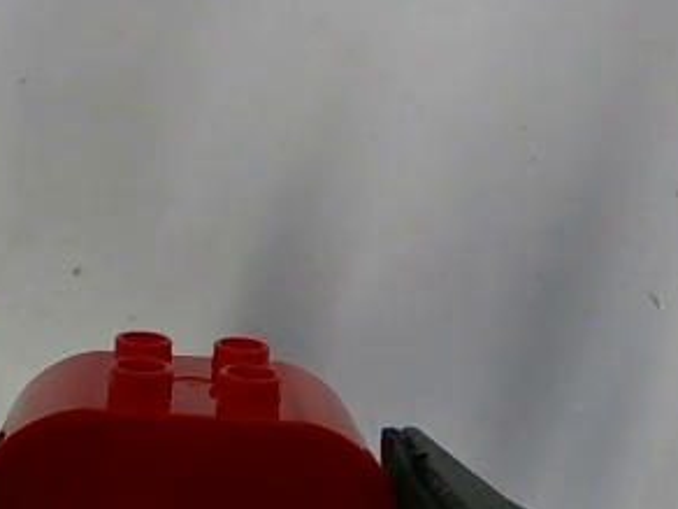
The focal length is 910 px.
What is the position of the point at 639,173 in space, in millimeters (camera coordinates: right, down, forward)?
(91, -24, 295)

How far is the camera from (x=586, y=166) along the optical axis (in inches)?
11.57

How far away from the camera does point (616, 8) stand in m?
0.302

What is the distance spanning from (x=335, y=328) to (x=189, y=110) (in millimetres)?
83

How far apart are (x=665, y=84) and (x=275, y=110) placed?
0.396ft

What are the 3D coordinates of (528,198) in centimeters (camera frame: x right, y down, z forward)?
(5.7, -1.7, 29.1)

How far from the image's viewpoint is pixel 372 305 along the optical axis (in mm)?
283

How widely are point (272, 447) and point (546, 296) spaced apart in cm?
17.9

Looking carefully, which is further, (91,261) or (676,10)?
(676,10)

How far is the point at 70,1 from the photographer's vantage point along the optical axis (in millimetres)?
291

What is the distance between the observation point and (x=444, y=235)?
288mm

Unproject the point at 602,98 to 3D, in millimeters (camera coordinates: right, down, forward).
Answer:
(80, -47, 297)

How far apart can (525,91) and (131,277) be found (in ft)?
0.445

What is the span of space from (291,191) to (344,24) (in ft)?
0.183

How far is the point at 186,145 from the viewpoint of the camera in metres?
0.287

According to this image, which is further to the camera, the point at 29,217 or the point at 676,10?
the point at 676,10

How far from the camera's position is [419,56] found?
0.969 feet

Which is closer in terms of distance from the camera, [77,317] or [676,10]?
[77,317]

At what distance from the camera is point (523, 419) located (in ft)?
0.923

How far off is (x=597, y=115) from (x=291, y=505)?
0.207 meters

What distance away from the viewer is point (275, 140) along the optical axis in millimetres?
289
